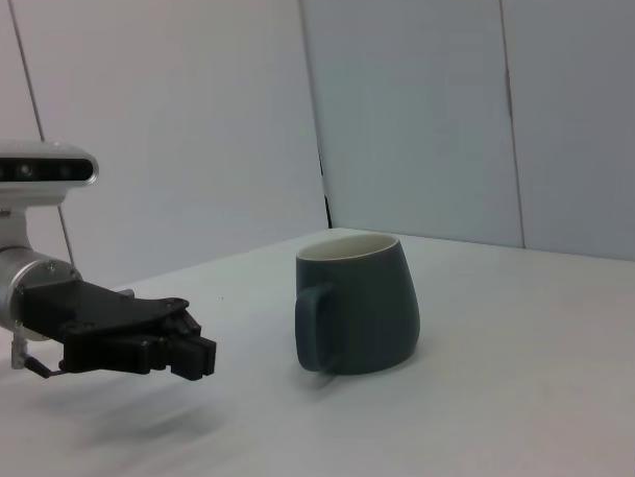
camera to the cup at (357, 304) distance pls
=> 45.4 centimeters
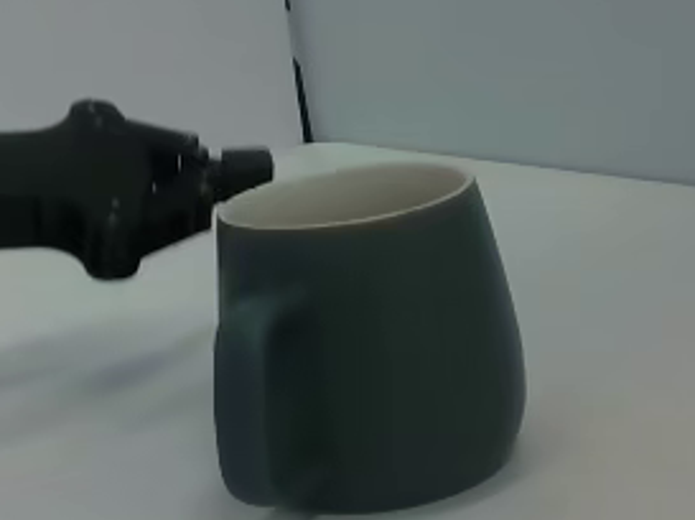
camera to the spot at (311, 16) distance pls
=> 100.0 centimeters
